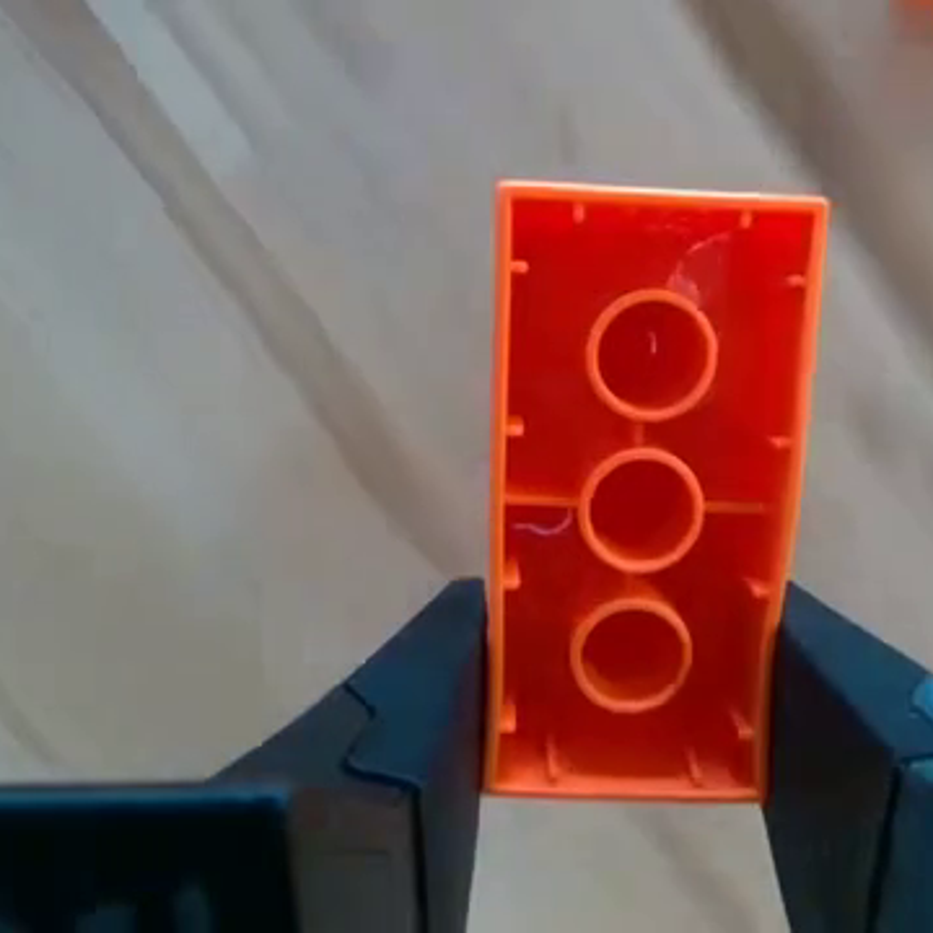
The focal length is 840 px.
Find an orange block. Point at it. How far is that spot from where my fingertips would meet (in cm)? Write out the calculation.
Where the fingertips would meet: pixel (607, 610), depth ≈ 10.9 cm
Orange block: pixel (656, 281), depth ≈ 8.2 cm
Ahead = object depth − fingertip depth = 8.2 − 10.9 = -2.7 cm
Right of the fingertips ≈ 0.2 cm
Down from the fingertips ≈ -3.7 cm
Total distance = √(ahead² + right² + down²) = √((-2.7)² + 0.2² + (-3.7)²) = 4.6 cm
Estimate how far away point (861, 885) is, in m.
0.066
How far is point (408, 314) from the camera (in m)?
0.150
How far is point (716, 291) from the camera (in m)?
0.082
